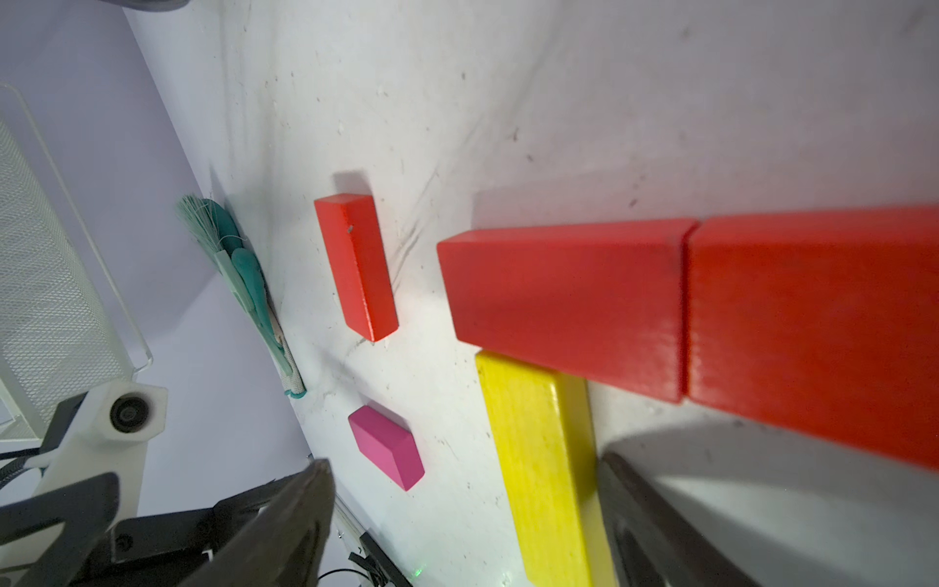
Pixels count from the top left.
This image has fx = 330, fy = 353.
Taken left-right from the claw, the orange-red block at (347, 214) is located 47mm to the left.
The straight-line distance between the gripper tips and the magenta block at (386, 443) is 113mm.
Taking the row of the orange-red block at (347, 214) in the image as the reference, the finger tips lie below it.
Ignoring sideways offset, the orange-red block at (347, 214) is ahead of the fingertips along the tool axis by 65mm.
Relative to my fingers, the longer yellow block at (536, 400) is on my right.
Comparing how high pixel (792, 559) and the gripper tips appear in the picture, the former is lower.
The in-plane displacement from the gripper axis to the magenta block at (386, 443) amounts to 46mm to the left and 74mm down.
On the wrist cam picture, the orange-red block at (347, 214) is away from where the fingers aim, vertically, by 54mm up.
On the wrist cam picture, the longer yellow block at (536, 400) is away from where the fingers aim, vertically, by 24mm up.
